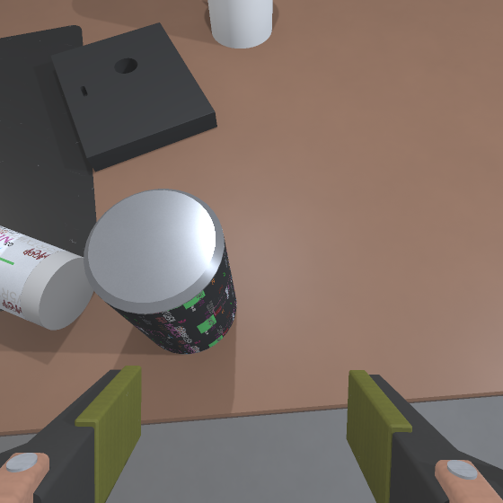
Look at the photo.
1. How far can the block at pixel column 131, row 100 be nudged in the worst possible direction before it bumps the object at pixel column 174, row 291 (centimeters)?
13.2 cm.
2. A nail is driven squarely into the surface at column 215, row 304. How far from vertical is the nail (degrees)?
90°.
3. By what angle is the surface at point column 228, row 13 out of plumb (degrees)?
0°.
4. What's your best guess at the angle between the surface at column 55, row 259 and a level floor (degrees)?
33°.
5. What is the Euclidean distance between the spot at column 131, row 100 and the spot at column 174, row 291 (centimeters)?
27.1 cm.
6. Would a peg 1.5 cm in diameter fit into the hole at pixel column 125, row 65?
Yes.
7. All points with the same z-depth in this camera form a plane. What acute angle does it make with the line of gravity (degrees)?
63°.
